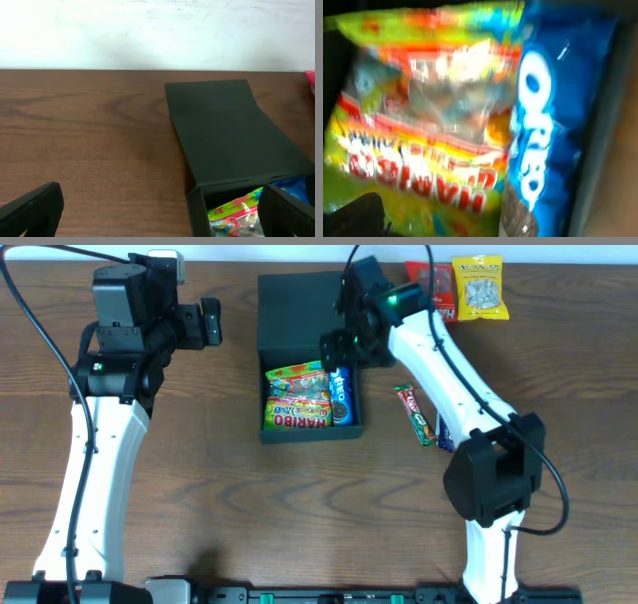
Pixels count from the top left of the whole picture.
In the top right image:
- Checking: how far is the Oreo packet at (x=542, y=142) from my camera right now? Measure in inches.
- 6.9in
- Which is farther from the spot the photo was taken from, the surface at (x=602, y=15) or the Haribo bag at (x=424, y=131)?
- The Haribo bag at (x=424, y=131)
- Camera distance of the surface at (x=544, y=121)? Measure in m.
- 0.171m
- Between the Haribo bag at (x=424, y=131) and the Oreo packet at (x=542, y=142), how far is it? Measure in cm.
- 8.8cm
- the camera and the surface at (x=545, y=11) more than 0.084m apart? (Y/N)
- Y
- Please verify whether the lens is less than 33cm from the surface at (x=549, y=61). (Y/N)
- Y
